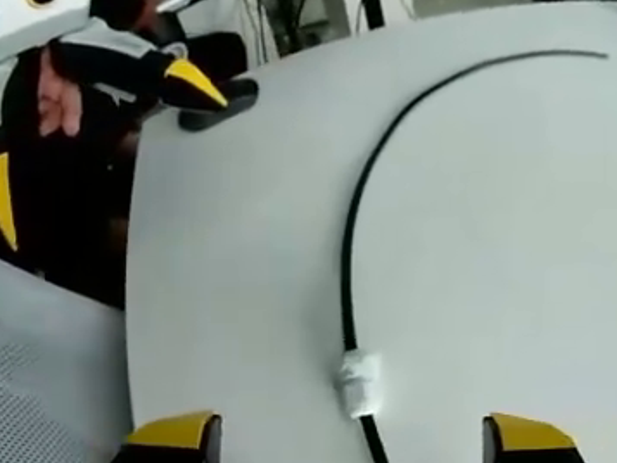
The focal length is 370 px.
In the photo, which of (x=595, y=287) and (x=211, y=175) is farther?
(x=211, y=175)

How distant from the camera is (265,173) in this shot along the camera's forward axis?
30.6 centimetres

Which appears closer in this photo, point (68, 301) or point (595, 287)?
point (595, 287)

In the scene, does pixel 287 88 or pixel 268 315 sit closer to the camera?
pixel 268 315

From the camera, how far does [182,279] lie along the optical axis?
254mm

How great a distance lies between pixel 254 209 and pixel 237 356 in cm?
11.8

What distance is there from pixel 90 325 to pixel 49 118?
166mm

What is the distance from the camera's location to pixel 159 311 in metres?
0.240

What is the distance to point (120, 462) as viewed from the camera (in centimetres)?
6.9

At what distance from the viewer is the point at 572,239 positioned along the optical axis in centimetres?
19.1

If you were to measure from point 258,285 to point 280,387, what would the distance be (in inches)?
2.78

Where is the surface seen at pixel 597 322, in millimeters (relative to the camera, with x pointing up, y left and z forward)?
(-50, -161, 153)

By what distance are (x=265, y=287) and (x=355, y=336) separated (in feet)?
0.225

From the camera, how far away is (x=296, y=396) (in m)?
0.179

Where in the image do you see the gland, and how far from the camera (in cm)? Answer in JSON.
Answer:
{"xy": [360, 380], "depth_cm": 15.9}

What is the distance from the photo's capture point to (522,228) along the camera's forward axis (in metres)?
0.207

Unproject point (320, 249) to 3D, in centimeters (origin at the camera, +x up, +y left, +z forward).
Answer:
(-1.2, -0.8, 23.9)

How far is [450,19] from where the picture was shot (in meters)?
0.461
